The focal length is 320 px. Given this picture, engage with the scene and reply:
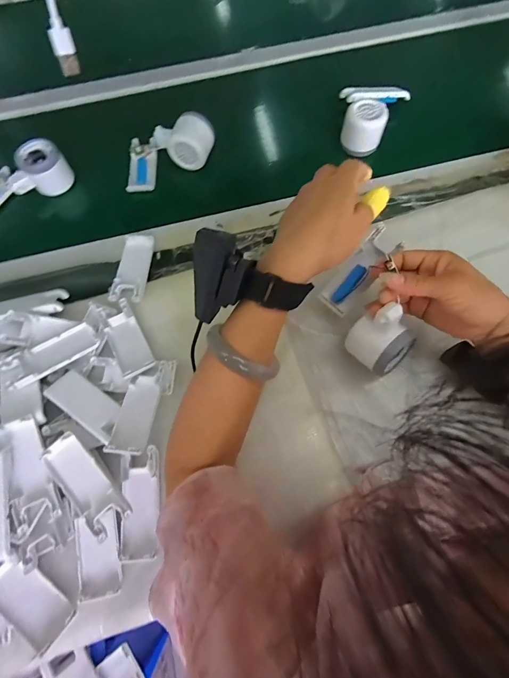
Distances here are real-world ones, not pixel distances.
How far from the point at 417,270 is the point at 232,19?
2.679 ft

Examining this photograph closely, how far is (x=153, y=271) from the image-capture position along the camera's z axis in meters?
0.432

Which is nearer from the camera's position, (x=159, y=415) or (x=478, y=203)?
(x=159, y=415)

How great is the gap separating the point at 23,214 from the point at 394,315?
584mm

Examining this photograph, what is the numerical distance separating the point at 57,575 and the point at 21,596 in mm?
30

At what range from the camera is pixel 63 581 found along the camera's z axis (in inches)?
12.05

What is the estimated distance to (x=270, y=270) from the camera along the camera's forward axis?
0.857 ft

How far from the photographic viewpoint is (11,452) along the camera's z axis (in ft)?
1.049

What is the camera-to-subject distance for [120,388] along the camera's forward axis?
14.67 inches

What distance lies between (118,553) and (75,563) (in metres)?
0.040

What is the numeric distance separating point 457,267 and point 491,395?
0.554ft

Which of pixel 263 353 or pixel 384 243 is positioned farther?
pixel 384 243

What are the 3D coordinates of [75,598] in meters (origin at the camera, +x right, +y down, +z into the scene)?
(-0.170, 0.247, 0.305)

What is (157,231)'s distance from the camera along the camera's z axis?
0.449 meters

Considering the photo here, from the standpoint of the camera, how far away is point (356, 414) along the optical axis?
36.9 centimetres

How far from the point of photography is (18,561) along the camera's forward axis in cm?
30.2

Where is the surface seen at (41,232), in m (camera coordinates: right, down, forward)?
(-0.354, -0.178, 0.534)

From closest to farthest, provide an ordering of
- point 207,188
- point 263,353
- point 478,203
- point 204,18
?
point 263,353, point 478,203, point 207,188, point 204,18

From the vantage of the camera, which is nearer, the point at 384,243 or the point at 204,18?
the point at 384,243

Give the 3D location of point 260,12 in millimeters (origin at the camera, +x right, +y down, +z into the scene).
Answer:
(14, -757, 743)

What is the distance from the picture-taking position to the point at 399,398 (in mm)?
371

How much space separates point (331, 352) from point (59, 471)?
31.7cm

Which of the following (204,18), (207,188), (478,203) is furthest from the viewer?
(204,18)
